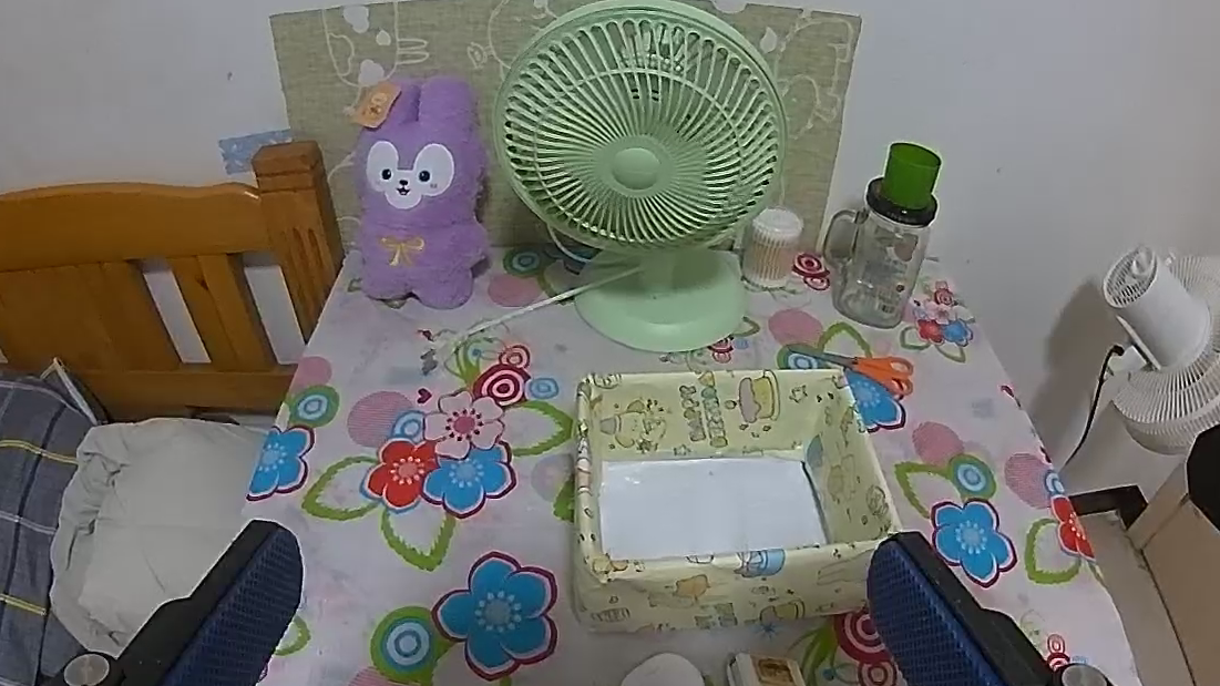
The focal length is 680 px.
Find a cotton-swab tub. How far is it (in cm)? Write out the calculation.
Pixel: (773, 245)
Endpoints: (758, 286), (783, 208)
Apparent span = sqrt((783 - 758)^2 + (286 - 208)^2) = 82 px
Actual span: about 8.7 cm
Distance from the camera = focal length * actual span / apparent span = 680 * 8.7 / 82 = 72.1 cm
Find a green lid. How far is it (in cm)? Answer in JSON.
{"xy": [911, 174], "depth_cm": 55.6}
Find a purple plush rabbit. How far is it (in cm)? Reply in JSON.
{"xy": [422, 194], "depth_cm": 62.0}
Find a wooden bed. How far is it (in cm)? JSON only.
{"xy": [95, 287], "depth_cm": 74.6}
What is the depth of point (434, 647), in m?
0.413
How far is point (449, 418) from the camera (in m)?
0.570
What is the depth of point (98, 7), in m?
0.541
